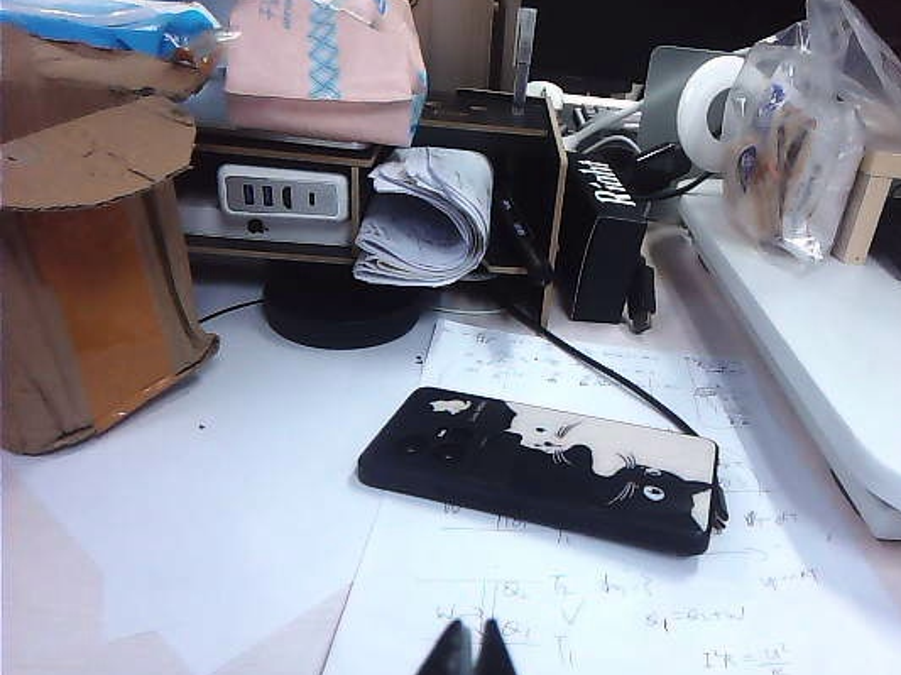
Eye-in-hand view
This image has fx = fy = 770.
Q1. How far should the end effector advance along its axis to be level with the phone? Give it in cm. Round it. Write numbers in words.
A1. Twenty-two centimetres

